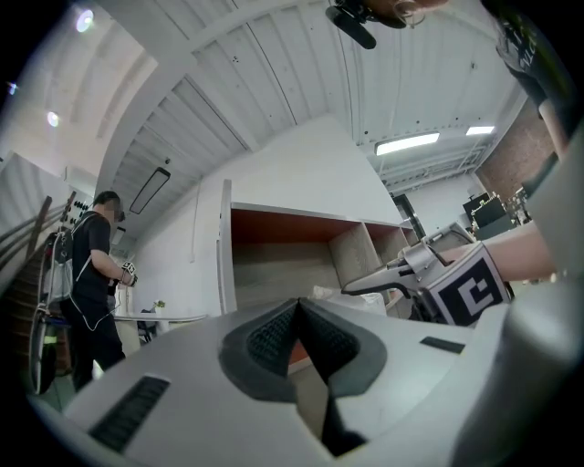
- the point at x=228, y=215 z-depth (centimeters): 16.6
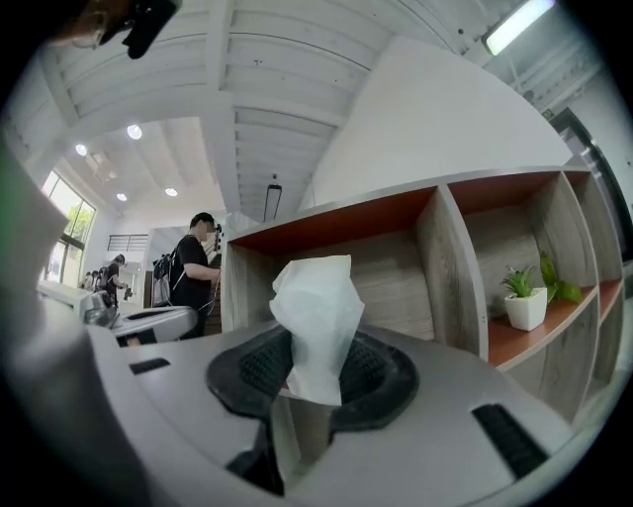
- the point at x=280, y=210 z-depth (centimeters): 299.4
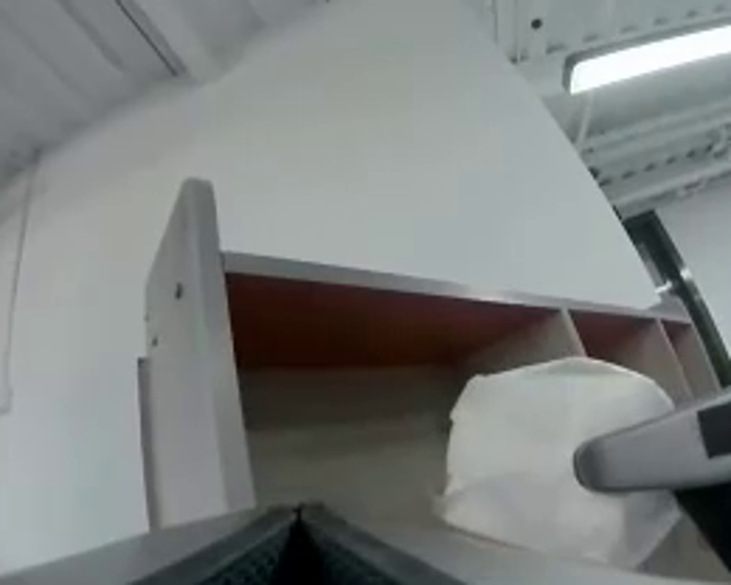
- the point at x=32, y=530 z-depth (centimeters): 96.6
